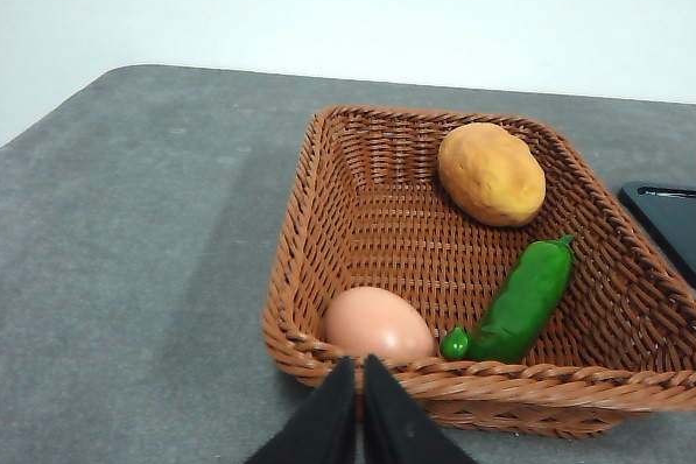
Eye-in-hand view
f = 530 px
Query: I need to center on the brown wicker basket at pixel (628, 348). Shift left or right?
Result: right
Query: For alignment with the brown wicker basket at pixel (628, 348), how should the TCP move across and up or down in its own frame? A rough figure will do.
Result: 13 cm to the right and 7 cm down
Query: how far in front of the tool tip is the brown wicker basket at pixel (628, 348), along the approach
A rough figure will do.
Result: 12 cm
